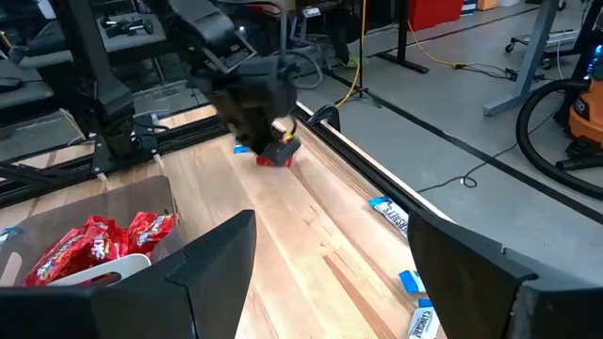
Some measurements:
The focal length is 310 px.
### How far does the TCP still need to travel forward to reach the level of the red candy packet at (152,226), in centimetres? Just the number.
24.4

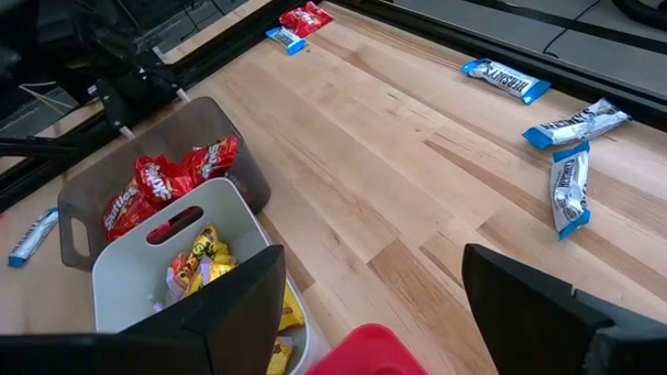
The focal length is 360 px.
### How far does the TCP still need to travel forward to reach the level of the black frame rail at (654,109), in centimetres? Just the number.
22.4

